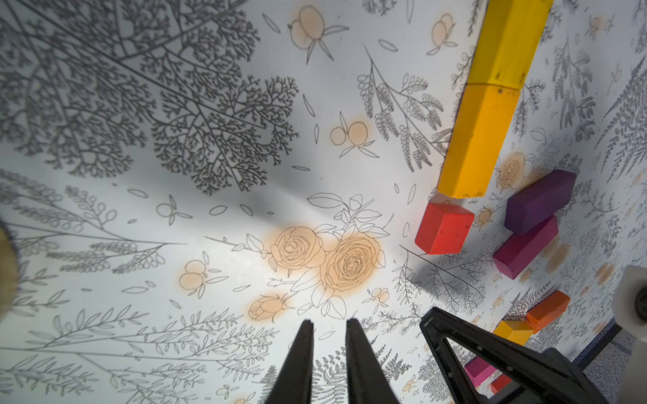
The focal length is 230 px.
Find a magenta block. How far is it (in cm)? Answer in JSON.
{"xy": [522, 247], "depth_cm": 20.1}
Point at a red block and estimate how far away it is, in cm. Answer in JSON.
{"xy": [448, 221], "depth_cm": 14.6}
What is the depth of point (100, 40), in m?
0.07
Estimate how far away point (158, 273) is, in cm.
10.4
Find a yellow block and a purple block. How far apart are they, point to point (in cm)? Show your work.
Yellow block: pixel (488, 104), depth: about 12.1 cm
Purple block: pixel (544, 197), depth: about 18.2 cm
Gap across the image: about 9.9 cm
Depth gap = 18.2 - 12.1 = 6.1 cm
Distance = sqrt(gap across the image^2 + depth gap^2) = sqrt(9.9^2 + 6.1^2) = 11.6 cm
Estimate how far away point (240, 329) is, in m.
0.13
